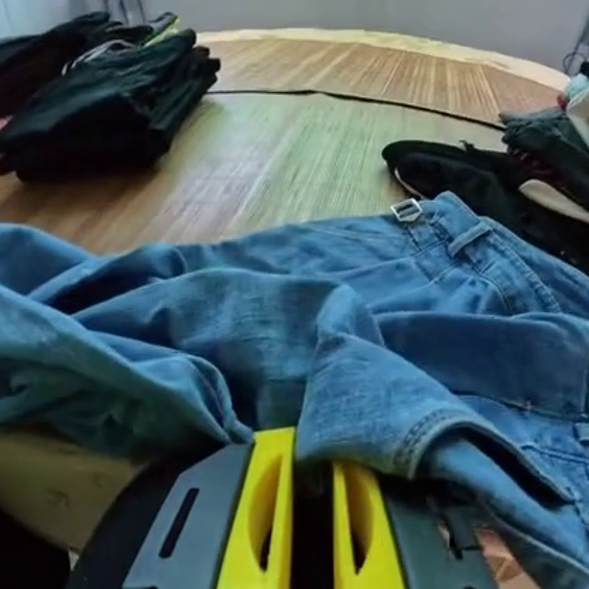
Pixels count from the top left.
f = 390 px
What distance is point (311, 174) from the camera at, in m? Answer in a sentence. That's 0.61 m.
How far does point (61, 537) lie from the point of view of this shot, in m? Tell me briefly. Close to 0.36 m.
Distance, point (493, 154) to point (276, 232), in m? Tell me briefly. Estimated: 0.41 m.
How far away from the viewer does point (276, 232) sit, in m? Tell me briefly. 0.47 m from the camera.
